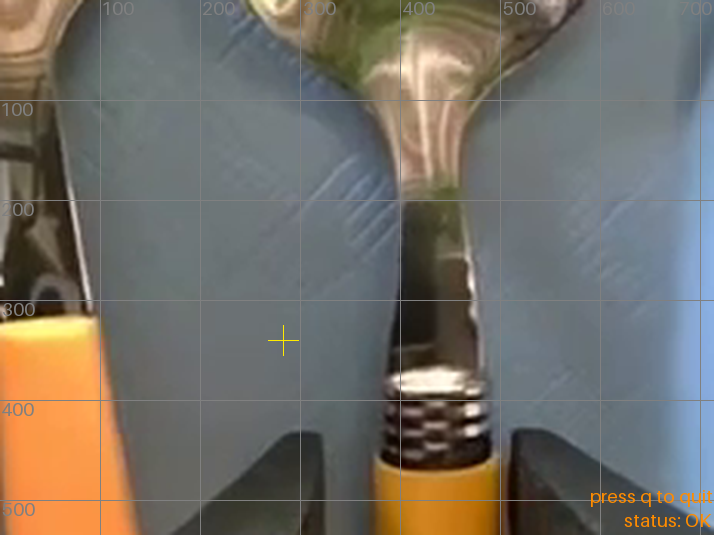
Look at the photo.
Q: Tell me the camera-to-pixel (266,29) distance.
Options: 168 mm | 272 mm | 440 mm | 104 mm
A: 104 mm
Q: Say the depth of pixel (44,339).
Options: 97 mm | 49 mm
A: 97 mm
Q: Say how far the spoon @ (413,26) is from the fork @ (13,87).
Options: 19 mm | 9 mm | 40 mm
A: 40 mm
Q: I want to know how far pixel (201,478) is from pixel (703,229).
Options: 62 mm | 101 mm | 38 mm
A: 62 mm
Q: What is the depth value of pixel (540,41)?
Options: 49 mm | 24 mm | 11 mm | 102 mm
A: 102 mm
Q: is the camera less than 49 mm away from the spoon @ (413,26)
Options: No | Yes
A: No
